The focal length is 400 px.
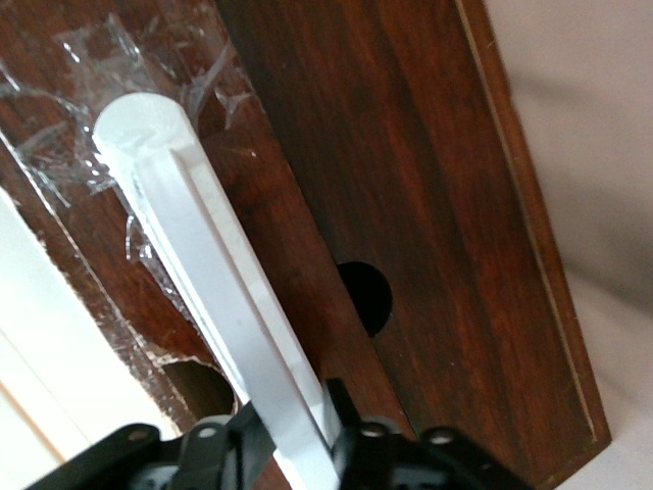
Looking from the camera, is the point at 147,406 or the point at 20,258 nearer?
the point at 20,258

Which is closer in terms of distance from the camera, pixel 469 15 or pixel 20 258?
pixel 20 258

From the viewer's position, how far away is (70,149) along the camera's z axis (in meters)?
0.130

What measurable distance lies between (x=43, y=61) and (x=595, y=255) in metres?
0.242

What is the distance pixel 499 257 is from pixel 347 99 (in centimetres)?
11.9

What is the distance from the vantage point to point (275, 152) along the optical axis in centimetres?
14.8

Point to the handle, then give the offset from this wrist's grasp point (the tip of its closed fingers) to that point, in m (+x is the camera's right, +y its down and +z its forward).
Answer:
[205, 276], offset (-0.024, -0.045, -0.050)

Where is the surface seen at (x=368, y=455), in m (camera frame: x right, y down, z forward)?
(0.010, 0.052, 0.101)

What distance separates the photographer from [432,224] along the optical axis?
20.2cm

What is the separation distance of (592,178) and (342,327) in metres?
0.130

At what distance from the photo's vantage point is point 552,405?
0.252 m

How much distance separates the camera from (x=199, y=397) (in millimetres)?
166

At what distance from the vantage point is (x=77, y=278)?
0.466 ft

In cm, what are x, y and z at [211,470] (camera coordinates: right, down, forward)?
(-2.6, 4.9, 8.8)

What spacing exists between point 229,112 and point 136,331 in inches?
3.52

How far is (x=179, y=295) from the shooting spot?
149mm

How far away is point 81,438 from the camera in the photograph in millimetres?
165
